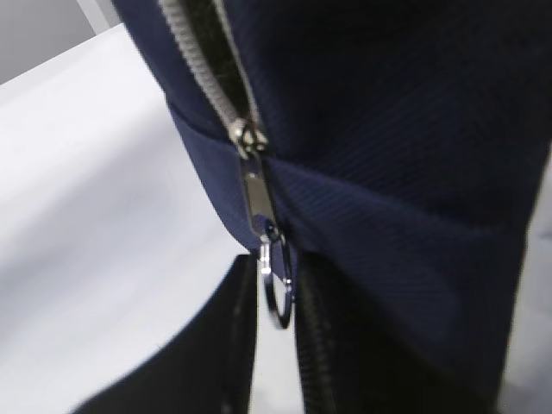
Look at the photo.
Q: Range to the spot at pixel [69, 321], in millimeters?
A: 207 mm.
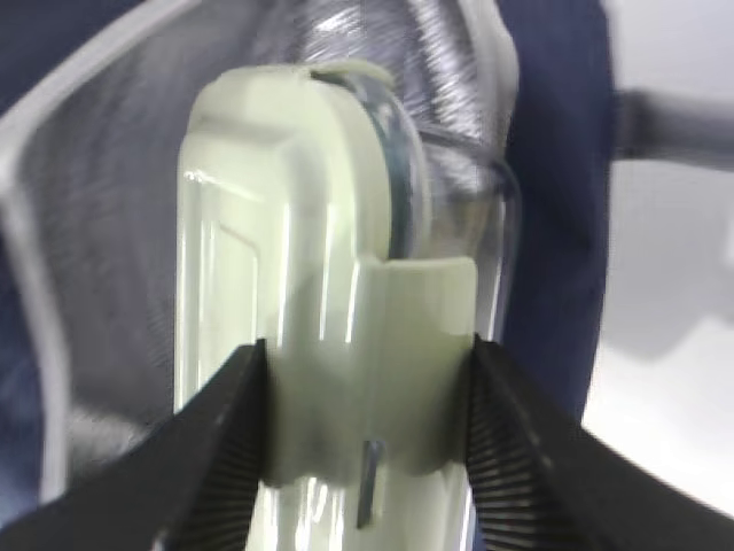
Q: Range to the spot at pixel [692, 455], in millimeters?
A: 215 mm.
